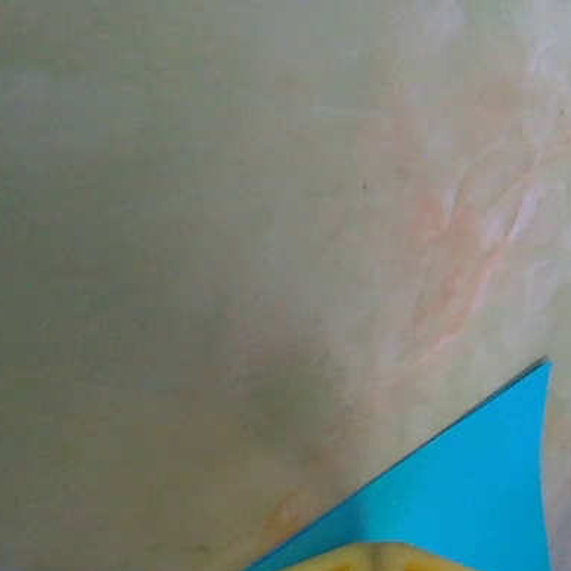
Question: How far from the tips of my gripper is the blue paper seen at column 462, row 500?
Answer: 2.8 cm.

